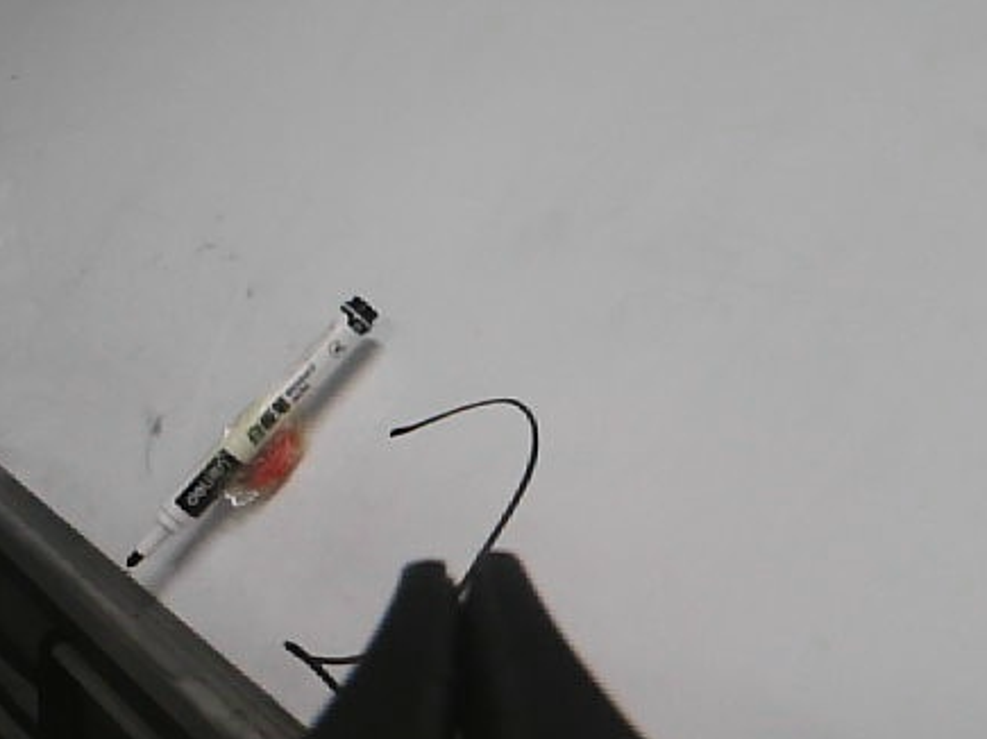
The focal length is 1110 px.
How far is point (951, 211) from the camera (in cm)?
34.8
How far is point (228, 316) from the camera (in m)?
0.512
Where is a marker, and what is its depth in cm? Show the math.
Position in the image: (250, 429)
Edges: (127, 565), (369, 303)
Size in the image = √((369 - 127)² + (565 - 303)²) = 357 px
Physical size ≈ 13.9 cm
Distance from the camera = focal length × physical size / size in the image = 1110 × 13.9 / 357 = 43.2 cm
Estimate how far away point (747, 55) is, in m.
0.427
